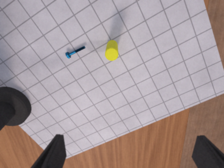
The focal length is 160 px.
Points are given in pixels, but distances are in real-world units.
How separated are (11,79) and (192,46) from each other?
0.357m

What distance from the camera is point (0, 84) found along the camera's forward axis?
32.8cm

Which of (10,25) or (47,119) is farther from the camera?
(47,119)

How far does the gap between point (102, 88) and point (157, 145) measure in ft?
0.682

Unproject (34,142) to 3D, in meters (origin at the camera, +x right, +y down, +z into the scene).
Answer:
(-0.196, 0.146, 0.398)

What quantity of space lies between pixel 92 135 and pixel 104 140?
0.032 meters

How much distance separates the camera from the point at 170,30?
278 millimetres

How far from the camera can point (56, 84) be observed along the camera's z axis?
1.070 feet

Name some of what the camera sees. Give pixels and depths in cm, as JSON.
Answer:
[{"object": "bolt", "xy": [73, 52], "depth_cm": 28.9}, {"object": "cylinder", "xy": [111, 50], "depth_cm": 23.2}]

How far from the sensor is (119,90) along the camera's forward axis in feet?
1.082

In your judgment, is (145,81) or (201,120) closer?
(145,81)

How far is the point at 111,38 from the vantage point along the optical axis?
0.933 ft

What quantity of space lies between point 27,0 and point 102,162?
400 millimetres

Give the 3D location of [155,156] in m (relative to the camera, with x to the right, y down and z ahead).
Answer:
(0.112, 0.186, 0.412)

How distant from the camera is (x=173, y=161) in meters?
0.419

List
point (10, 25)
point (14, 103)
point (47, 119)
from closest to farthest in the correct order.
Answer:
point (10, 25) < point (14, 103) < point (47, 119)

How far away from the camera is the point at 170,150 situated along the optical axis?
40.3 centimetres

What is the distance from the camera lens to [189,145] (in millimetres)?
1372
